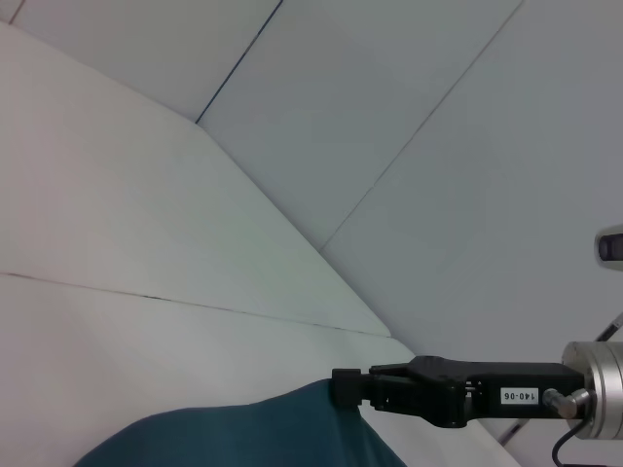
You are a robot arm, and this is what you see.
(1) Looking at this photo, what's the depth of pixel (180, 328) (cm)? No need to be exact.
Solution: 45
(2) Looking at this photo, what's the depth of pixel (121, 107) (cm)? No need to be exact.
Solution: 87
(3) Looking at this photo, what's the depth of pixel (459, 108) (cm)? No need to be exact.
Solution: 87
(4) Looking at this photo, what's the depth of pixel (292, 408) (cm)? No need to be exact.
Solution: 43
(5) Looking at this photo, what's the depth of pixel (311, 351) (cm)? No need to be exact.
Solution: 58
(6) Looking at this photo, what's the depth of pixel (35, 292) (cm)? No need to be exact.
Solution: 37
